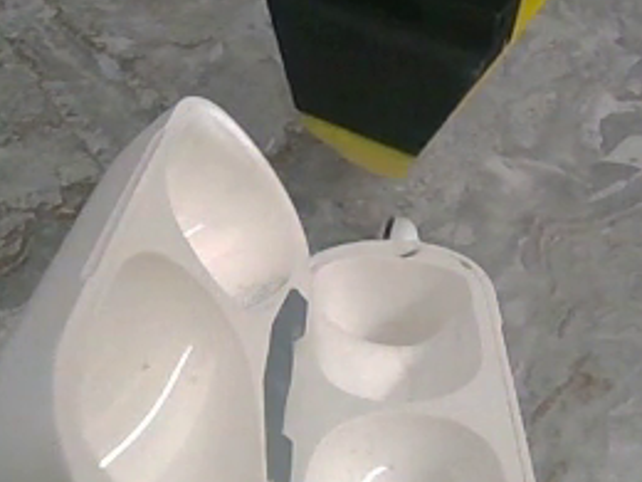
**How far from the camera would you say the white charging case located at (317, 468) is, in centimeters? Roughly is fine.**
7 centimeters from the camera.

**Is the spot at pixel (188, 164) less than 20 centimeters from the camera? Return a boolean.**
true

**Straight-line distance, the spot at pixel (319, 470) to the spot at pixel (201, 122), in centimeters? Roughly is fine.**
~4 centimeters

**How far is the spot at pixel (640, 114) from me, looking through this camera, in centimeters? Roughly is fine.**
43 centimeters.

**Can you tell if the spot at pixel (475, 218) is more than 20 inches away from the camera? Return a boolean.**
false

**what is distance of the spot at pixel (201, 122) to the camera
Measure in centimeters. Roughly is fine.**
That's 10 centimeters.

